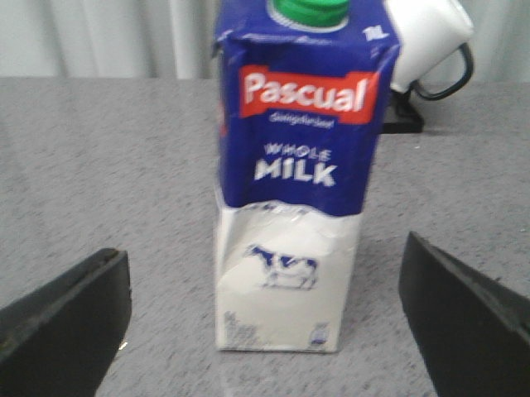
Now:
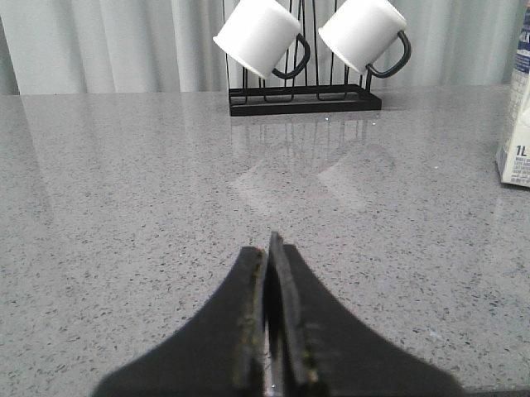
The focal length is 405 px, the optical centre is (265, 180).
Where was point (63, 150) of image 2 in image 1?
[24, 203]
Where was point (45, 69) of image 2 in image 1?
[14, 49]
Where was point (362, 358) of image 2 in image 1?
on the gripper
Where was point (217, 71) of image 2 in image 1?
hidden
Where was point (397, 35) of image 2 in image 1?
[459, 48]
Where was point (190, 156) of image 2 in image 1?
[181, 227]
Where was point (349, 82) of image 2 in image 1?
hidden
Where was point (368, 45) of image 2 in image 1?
[418, 61]
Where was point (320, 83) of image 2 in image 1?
hidden
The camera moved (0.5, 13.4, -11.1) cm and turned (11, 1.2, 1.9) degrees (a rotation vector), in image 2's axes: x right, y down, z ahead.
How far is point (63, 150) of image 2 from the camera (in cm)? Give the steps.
Same point in image 1: (24, 203)
Lens distortion: small
Without the rotation = (24, 203) rotated by (-11, -1.2, -1.9) degrees = (7, 292)
Parallax in y = 292 - 150 = 142 px
Pixels from centre = 292 - 180 = 112 px
Depth = (focal length * move down - pixels from centre * move ahead) / parallax = (405 * 13.4 - 112 * (-11.1)) / 142 = (5427 - (-1243.2)) / 142 = 6670.2 / 142 = 47.0 cm
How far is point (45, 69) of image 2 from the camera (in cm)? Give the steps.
Same point in image 1: (14, 49)
Lens distortion: small
Without the rotation = (14, 49) rotated by (-11, -1.2, -1.9) degrees = (10, 138)
Parallax in y = 138 - 69 = 69 px
Pixels from centre = 138 - 180 = -42 px
Depth = (focal length * move down - pixels from centre * move ahead) / parallax = (405 * 13.4 - (-42) * (-11.1)) / 69 = (5427 - 466.2) / 69 = 4960.8 / 69 = 71.9 cm
